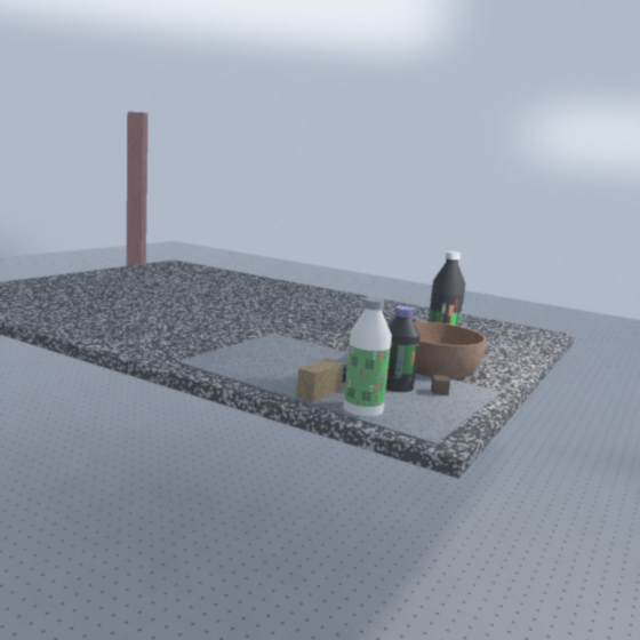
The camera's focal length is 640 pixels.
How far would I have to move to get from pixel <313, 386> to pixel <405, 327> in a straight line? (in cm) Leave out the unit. 19
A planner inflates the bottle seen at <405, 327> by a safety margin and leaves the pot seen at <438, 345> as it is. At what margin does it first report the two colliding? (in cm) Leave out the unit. 4
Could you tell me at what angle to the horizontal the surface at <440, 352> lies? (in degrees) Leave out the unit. 87
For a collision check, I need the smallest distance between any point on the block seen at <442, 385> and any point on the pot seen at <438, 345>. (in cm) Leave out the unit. 5
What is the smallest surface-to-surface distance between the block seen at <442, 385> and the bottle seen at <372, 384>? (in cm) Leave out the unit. 12
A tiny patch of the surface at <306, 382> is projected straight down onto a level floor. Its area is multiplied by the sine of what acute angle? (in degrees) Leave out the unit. 0
